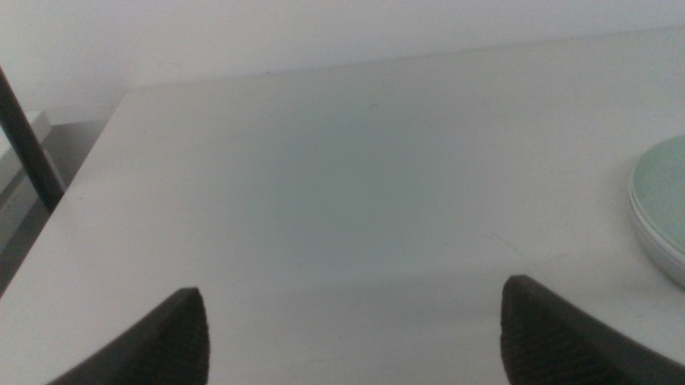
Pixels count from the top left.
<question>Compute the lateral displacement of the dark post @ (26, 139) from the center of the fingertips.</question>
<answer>left: 24.4 centimetres</answer>
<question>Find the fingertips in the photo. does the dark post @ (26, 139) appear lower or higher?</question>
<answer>higher</answer>
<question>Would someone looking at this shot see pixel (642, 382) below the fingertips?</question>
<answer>yes</answer>
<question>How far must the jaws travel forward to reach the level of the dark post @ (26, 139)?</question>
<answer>26.2 centimetres</answer>
